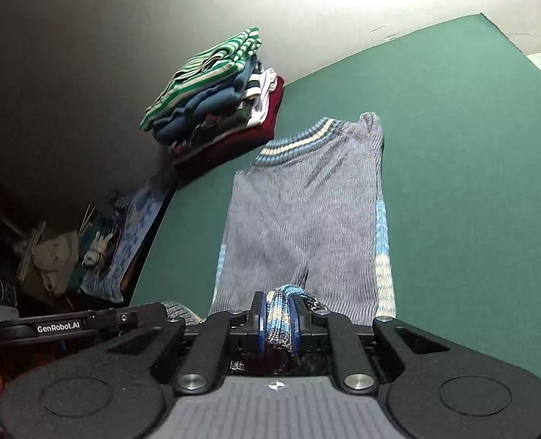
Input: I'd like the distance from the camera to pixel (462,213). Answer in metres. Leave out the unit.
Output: 0.225
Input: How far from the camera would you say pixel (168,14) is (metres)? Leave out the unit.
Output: 0.522
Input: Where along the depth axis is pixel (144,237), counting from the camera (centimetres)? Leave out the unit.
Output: 70.1
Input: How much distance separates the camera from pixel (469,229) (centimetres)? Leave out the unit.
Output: 21.3
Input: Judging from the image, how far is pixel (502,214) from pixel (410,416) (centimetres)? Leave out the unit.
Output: 24.6
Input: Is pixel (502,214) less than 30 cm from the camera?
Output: yes
